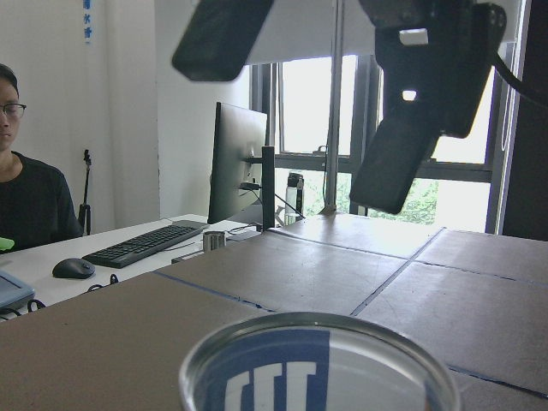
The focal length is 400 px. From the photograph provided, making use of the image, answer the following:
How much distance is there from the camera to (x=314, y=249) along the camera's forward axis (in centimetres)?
97.4

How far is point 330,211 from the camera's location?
1419mm

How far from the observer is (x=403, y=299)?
684mm

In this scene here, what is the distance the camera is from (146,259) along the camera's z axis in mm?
1189

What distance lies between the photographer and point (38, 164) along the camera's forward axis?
1.350 m

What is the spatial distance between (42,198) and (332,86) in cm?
103.9

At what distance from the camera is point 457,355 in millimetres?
511

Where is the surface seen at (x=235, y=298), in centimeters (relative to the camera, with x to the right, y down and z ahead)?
(-6.5, 15.3, 67.4)

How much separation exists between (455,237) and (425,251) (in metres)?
0.198

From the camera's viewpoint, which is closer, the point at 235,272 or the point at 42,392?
the point at 42,392

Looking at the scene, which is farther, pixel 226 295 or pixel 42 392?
pixel 226 295

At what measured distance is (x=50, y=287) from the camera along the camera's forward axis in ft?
3.131

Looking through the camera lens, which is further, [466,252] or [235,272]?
[466,252]

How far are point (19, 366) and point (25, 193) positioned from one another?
989 millimetres

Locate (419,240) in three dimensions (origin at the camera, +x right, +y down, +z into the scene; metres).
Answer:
(0.398, 0.088, 1.090)

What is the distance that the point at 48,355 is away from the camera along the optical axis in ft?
1.601

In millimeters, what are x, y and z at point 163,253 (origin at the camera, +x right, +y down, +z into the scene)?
(-352, 143, 1261)

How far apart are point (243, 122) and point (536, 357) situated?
933 mm

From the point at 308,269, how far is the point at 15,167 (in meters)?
1.039

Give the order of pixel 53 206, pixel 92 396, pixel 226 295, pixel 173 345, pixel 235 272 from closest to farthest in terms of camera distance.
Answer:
pixel 92 396 < pixel 173 345 < pixel 226 295 < pixel 235 272 < pixel 53 206

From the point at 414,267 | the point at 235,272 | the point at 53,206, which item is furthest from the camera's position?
the point at 53,206

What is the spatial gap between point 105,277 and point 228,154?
454 mm

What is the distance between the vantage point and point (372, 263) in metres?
0.877
